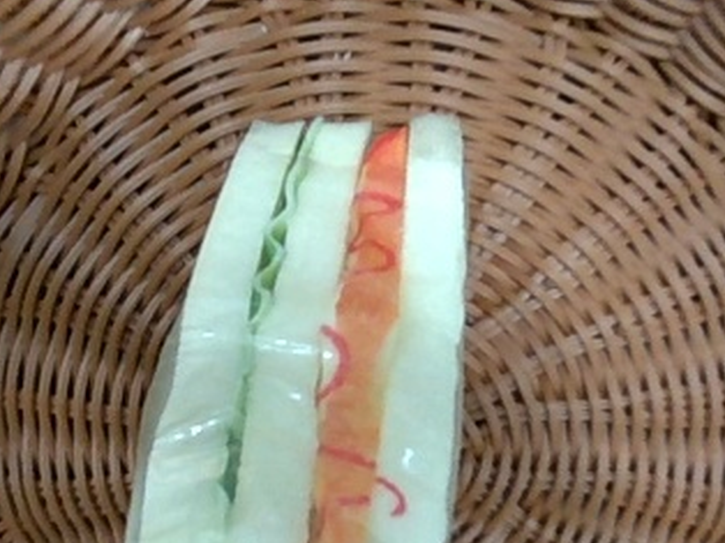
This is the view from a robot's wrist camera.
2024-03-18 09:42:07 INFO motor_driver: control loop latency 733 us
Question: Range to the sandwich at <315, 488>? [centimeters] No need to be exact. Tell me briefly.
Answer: Roughly 14 cm from the viewpoint.

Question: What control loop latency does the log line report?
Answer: The log line reports a control loop latency of 733 us.

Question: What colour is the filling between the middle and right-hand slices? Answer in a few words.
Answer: Mostly orange, with some red

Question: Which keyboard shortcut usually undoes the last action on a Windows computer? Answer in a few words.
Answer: Ctrl + Z

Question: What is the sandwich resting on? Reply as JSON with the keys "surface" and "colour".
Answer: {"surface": "woven wicker basket", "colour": "brown"}

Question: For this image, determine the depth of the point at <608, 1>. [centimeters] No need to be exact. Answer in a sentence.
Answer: I'd estimate 21 cm.

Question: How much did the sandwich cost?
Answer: I can't tell the sandwich's price from a photo.

